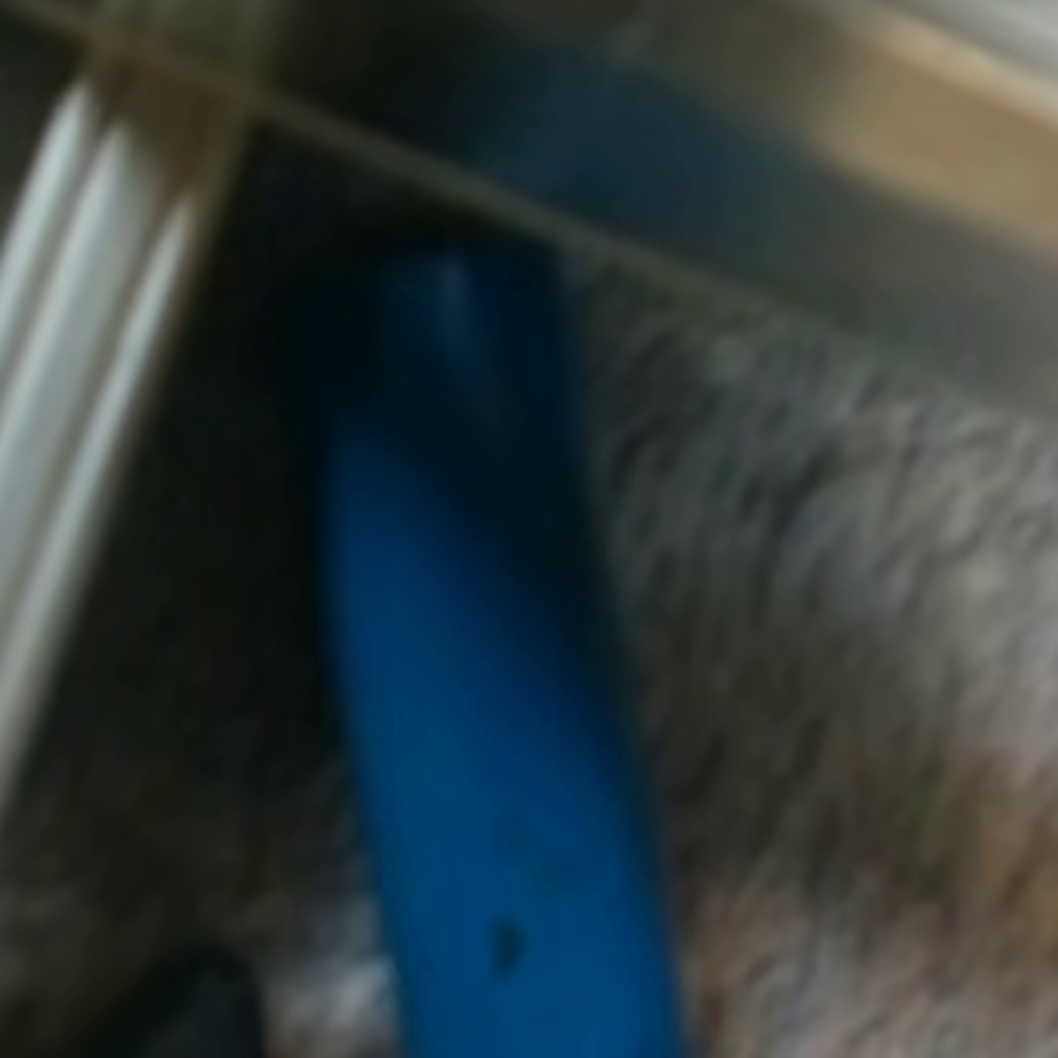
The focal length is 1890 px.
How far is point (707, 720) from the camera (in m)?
0.130
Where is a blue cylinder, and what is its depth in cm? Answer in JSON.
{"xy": [490, 857], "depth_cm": 11.0}
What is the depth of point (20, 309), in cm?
9.3
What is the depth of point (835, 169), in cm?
7.9
